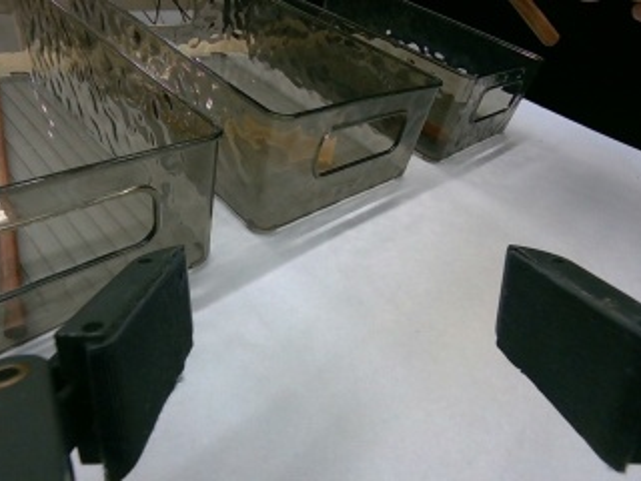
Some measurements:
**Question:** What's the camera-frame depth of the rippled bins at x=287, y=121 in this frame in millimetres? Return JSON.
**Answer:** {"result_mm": 211}

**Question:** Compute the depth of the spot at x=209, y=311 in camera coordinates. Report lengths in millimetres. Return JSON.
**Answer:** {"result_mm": 208}

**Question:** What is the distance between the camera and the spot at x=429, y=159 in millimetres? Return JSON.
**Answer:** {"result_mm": 378}

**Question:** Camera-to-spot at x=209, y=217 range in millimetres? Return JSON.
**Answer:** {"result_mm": 211}

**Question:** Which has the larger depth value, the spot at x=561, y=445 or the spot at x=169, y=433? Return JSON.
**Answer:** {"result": "spot at x=561, y=445"}

